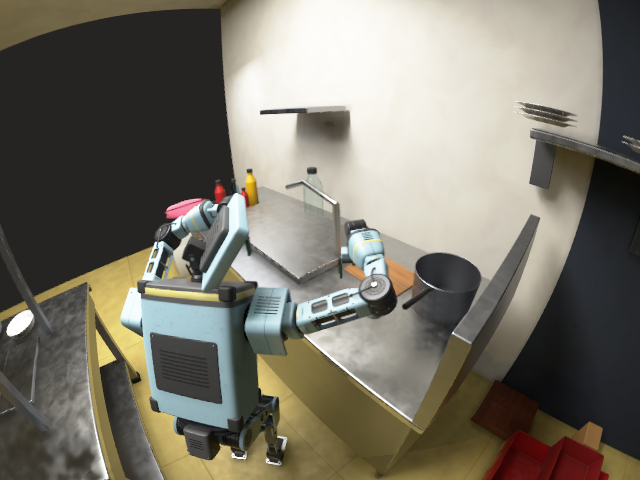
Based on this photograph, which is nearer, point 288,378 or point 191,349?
point 191,349

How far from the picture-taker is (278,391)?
167.9cm

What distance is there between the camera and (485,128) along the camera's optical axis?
115.9 centimetres

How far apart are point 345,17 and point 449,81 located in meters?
0.90

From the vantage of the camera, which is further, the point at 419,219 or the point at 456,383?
the point at 419,219

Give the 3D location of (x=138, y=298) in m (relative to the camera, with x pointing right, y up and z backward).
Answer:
(-0.633, -0.204, -0.814)

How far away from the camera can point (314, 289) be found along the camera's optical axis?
4.087 ft

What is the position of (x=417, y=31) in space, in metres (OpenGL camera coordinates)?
(0.547, 1.169, -1.189)

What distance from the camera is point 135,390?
1.56 m

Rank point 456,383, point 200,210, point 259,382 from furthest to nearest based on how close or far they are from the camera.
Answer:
1. point 259,382
2. point 200,210
3. point 456,383

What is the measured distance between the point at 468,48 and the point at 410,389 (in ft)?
5.04

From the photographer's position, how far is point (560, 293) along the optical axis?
3.478ft

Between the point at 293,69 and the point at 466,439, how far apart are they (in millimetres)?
3013

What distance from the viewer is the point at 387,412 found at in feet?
2.72

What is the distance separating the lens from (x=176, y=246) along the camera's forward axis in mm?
1071

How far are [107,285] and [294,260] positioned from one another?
2.89 metres

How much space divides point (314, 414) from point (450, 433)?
2.857 feet

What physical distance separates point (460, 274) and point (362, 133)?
3.811ft

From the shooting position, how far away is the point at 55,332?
0.90 m

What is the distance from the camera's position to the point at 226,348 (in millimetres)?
699

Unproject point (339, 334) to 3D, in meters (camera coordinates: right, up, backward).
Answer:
(0.073, -0.353, -0.998)

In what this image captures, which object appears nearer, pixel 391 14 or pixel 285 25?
pixel 391 14

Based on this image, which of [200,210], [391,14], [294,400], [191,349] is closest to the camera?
[191,349]
